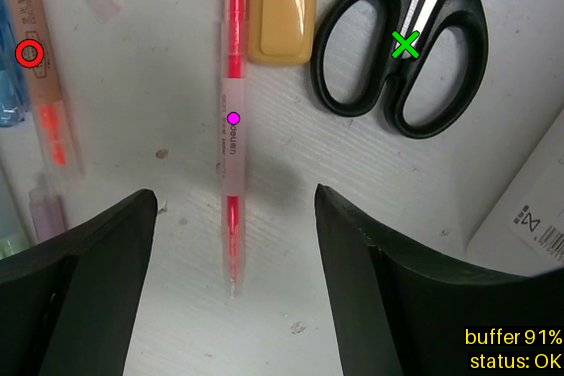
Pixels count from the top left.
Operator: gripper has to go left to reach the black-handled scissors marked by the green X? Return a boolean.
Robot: false
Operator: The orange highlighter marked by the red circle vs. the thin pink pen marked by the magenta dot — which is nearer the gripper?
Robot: the thin pink pen
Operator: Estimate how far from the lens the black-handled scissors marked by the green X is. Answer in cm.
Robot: approximately 14.3 cm
